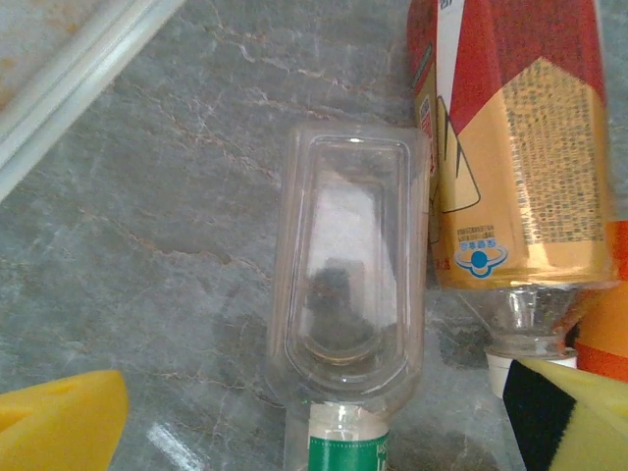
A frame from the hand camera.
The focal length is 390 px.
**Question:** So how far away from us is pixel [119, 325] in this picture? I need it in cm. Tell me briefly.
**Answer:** Pixel [119, 325] sits 18.9 cm from the camera.

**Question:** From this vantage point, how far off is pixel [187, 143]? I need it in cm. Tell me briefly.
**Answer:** Pixel [187, 143] appears at a camera distance of 20.1 cm.

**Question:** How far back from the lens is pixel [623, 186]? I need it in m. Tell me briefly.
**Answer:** Along the camera's viewing axis, pixel [623, 186] is 0.194 m out.

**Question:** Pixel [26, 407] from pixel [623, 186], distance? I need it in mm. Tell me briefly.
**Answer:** As the crow flies, pixel [26, 407] to pixel [623, 186] is 252 mm.

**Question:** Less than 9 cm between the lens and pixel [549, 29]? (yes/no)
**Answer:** No

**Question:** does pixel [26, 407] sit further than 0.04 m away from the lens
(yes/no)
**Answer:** Yes

